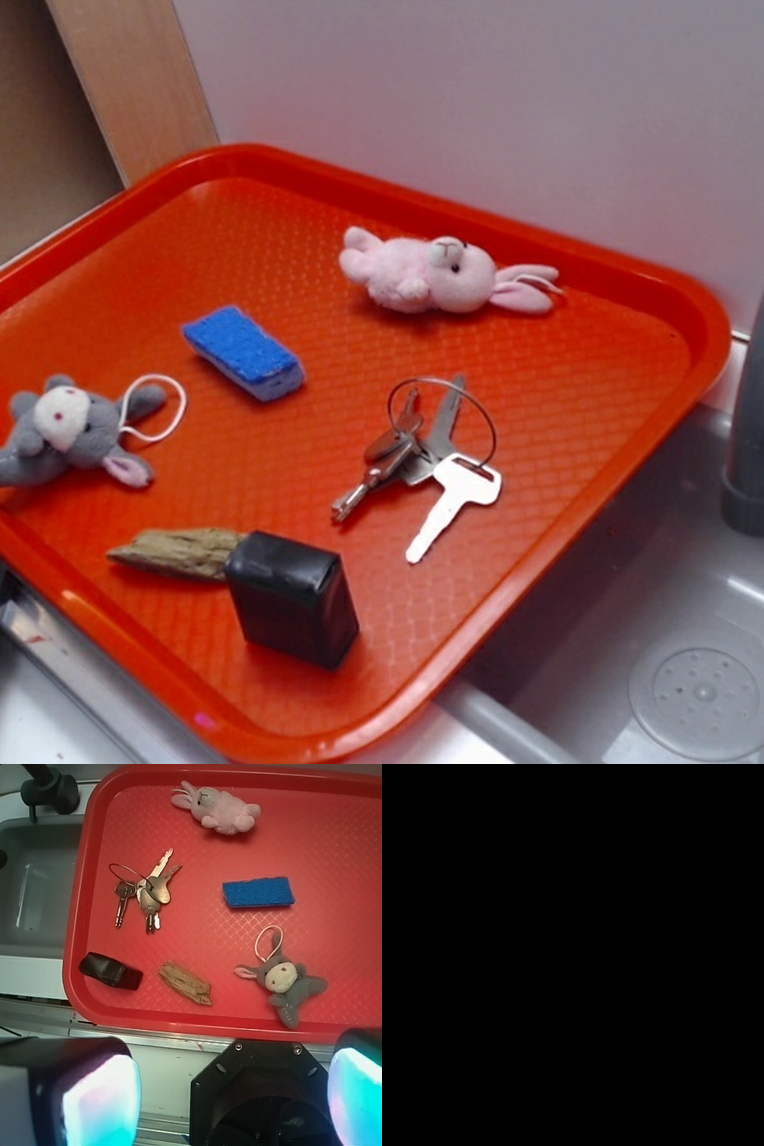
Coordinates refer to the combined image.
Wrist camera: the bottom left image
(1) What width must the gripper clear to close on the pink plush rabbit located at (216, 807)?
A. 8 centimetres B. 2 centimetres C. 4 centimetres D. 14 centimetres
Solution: C. 4 centimetres
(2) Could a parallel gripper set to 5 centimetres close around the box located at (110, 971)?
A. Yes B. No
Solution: A. Yes
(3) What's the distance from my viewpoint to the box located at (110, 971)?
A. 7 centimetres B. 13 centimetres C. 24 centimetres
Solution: C. 24 centimetres
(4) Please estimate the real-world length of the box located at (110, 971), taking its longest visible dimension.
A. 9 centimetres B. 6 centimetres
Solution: B. 6 centimetres
